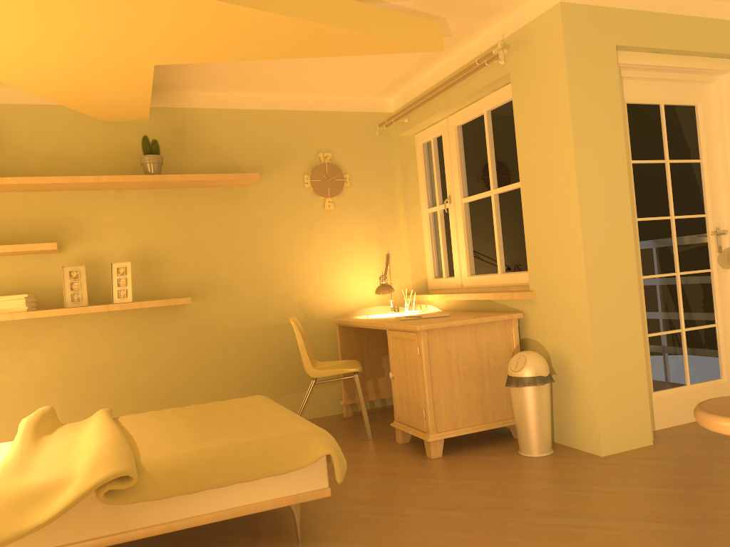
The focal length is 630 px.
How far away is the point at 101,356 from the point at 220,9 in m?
2.51

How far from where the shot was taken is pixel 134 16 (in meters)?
2.60

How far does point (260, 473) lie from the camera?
227 centimetres

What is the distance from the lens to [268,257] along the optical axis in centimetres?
460

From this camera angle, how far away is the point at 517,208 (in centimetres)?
389

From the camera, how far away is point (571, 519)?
7.95 ft

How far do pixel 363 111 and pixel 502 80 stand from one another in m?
1.45

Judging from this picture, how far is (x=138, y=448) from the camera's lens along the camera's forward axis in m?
2.39

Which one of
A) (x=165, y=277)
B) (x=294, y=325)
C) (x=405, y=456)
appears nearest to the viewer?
(x=405, y=456)

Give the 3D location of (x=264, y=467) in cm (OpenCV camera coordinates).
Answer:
(-36, 70, 228)

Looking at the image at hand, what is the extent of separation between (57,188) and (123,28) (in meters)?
1.65

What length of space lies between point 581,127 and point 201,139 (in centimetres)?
258

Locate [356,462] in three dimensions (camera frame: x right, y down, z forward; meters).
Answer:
(-0.05, 1.03, 3.44)

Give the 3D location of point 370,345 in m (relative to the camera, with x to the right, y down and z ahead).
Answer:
(0.04, 0.53, 4.69)

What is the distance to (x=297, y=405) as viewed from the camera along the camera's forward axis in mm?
4632

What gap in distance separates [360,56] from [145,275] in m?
2.03

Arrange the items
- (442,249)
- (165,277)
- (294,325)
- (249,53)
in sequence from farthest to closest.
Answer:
1. (442,249)
2. (165,277)
3. (294,325)
4. (249,53)

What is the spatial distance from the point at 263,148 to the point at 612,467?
311cm

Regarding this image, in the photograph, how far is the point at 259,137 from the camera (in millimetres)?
4613

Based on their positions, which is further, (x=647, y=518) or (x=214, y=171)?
(x=214, y=171)

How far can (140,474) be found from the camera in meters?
2.13

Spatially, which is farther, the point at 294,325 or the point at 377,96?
the point at 377,96
